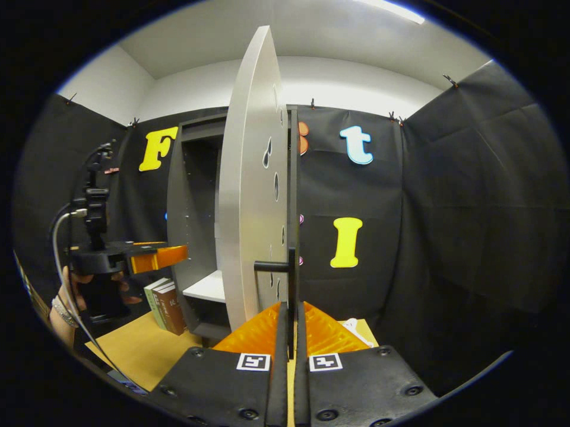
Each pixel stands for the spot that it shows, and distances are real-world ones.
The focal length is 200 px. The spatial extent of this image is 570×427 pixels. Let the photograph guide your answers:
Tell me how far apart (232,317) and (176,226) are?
455 millimetres

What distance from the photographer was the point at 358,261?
0.885 m

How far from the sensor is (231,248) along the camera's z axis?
11.2cm

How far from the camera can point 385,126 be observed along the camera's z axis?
92.3cm

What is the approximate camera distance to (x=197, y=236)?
0.578 m

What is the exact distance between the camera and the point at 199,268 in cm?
57.3

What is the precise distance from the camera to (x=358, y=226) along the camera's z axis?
890 millimetres

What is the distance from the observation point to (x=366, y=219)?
89.1 cm

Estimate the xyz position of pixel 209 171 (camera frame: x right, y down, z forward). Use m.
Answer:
(-0.274, -0.175, 0.637)

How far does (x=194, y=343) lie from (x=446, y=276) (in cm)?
103.5

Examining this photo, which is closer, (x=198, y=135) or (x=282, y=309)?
(x=282, y=309)

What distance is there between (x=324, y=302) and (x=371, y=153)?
93.3cm

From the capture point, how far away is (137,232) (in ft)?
2.548

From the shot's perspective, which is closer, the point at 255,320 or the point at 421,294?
the point at 255,320

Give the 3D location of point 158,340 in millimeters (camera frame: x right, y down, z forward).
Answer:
(-476, 524, 433)

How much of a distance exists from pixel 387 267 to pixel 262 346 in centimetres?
102.3

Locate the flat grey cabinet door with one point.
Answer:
[246, 196]

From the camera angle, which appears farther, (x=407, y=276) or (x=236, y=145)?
(x=407, y=276)
